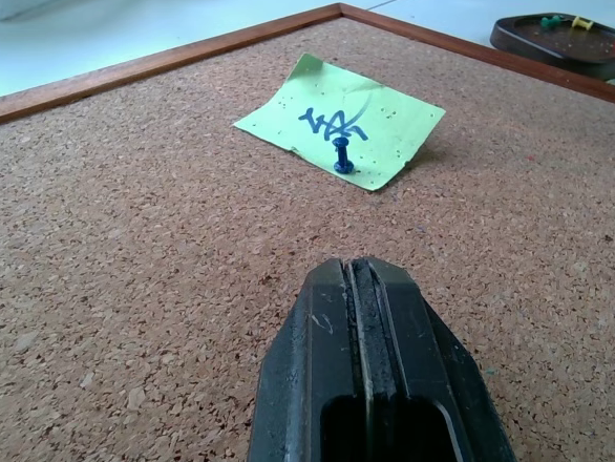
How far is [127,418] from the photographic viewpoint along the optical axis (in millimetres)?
87

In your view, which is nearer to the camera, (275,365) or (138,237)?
(275,365)

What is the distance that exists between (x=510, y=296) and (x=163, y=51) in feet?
0.70

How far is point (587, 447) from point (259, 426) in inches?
2.91

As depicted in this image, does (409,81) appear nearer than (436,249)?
No

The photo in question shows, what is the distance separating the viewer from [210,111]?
186 mm

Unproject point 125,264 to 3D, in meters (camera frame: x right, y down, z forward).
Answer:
(-0.052, 0.010, 0.119)

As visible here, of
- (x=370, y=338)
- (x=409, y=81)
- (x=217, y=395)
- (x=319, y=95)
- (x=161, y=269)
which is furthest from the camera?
(x=409, y=81)

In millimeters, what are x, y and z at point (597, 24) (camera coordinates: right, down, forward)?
(214, -152, 301)

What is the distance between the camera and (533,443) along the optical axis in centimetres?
8.6

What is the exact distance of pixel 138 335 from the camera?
0.336ft

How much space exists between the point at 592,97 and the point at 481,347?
0.599 ft

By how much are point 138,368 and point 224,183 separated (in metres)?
0.07

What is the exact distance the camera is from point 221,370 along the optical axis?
0.10 meters

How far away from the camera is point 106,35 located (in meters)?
0.26

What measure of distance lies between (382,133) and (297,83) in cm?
5.0

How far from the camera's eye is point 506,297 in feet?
0.38

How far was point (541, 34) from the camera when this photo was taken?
0.29 m

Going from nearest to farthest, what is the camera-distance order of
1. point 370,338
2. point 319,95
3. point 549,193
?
1. point 370,338
2. point 549,193
3. point 319,95

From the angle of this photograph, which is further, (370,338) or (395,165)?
(395,165)

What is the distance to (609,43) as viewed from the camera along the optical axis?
10.95 inches

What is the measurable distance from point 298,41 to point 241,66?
0.05 meters

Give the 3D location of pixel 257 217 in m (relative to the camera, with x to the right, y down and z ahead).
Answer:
(-0.016, -0.004, 0.136)
